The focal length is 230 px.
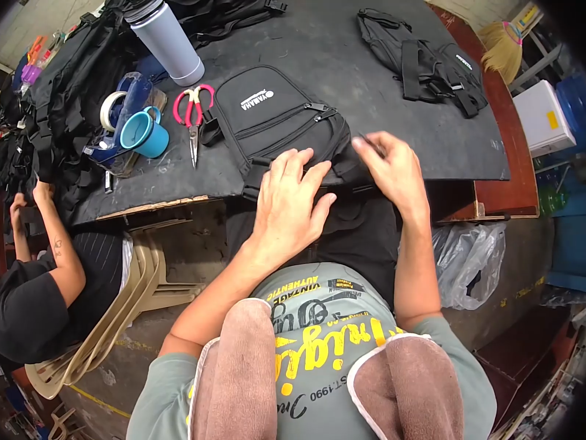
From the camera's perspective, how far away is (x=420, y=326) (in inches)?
11.91

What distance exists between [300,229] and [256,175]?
0.127m

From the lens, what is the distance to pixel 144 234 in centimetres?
72.5

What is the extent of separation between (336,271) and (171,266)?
46.81 inches

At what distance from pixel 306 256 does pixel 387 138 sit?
299 mm

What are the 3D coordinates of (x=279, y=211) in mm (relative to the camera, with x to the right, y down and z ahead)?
(-18, -11, 292)

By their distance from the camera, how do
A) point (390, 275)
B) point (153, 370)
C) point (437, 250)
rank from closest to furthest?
point (153, 370) < point (390, 275) < point (437, 250)

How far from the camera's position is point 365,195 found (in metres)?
0.453

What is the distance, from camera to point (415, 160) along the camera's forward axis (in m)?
0.301

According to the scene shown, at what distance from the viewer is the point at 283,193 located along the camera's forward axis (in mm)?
296

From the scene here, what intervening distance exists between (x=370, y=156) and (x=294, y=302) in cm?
24.7

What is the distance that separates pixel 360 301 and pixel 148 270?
0.730m

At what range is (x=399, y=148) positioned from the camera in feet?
0.958

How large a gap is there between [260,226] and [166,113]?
35.3 centimetres

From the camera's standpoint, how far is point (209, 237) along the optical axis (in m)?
1.201

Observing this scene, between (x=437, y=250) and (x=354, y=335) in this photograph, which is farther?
(x=437, y=250)

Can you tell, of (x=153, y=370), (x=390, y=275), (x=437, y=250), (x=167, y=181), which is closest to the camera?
(x=153, y=370)

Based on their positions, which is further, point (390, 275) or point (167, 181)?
point (390, 275)

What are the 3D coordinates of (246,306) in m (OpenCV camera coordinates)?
(-0.059, 0.113, 0.274)

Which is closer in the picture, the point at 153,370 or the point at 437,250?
the point at 153,370

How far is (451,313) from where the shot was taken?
44.85 inches

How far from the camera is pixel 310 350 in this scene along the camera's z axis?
0.234 meters

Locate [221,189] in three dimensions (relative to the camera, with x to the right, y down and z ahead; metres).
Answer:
(-0.129, -0.056, 0.392)
